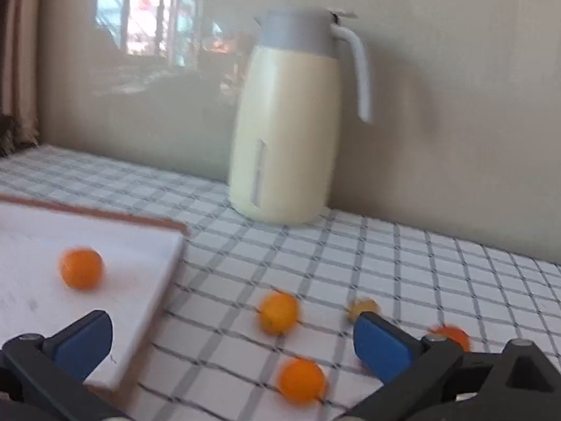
Question: Width of the dimpled mandarin at (281, 307) please. Report lengths in inches. Return JSON.
Answer: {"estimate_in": 1.3}

Question: What distance separates the orange at (80, 267) from the dimpled mandarin at (281, 307)? Report lengths in inches. Return JSON.
Answer: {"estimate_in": 6.7}

Question: Guess how far the orange at (80, 267) is from the lens. Report lengths in inches. Return JSON.
Answer: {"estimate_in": 12.6}

